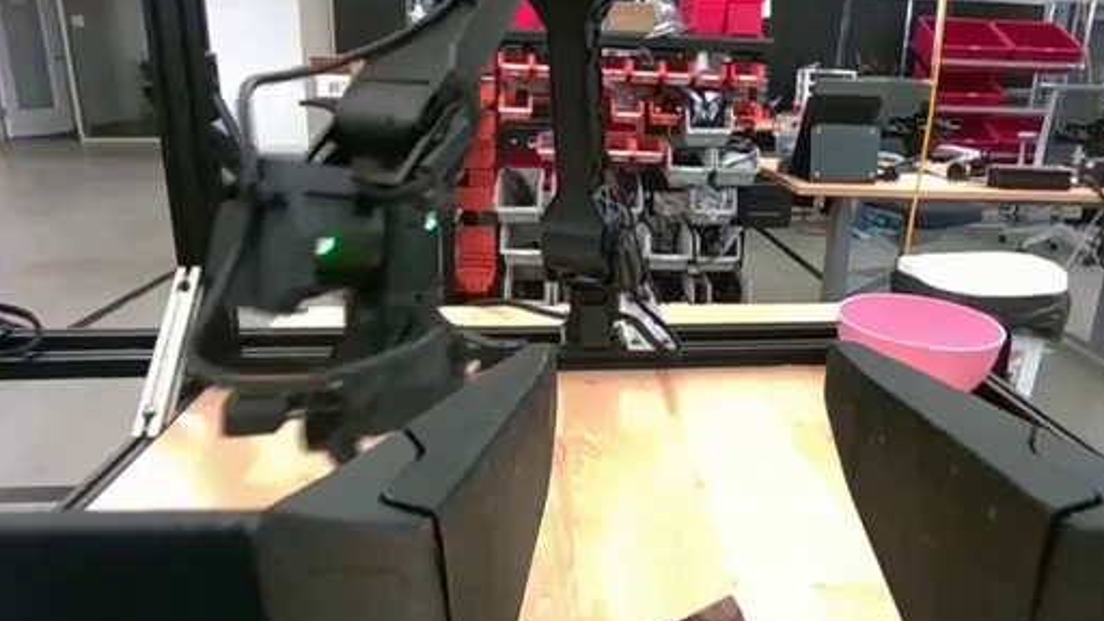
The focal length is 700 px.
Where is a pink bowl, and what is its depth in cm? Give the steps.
Pixel: (951, 328)
Edges: (847, 299), (994, 361)
Size in the image = sqrt((994 - 847)^2 + (361 - 299)^2) = 160 px
Actual size: about 14.7 cm
Depth = focal length * actual size / size in the image = 700 * 14.7 / 160 = 64.3 cm
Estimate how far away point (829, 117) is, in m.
2.25
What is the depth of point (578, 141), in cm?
62.6
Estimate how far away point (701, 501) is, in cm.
49.9
